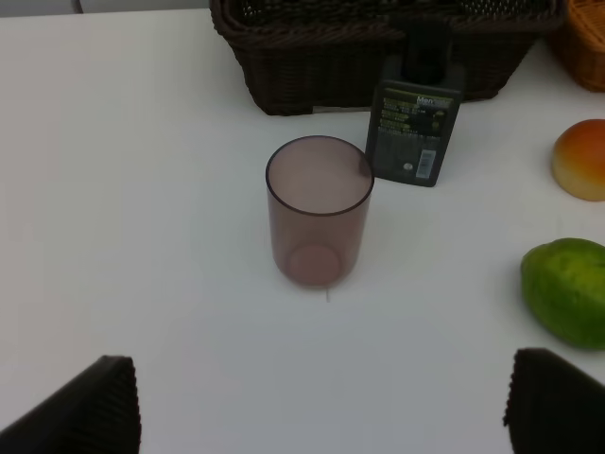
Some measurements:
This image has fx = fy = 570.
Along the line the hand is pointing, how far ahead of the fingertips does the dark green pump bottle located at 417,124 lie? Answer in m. Approx. 0.326 meters.
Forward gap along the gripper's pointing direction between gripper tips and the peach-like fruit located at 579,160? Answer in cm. Approx. 34.7 centimeters.
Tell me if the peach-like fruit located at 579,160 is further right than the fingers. Yes.
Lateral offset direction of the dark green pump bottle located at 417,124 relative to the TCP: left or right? Right.
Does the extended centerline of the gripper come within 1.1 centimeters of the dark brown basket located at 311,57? No.
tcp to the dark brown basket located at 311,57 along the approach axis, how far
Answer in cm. Approx. 38.3 centimeters.
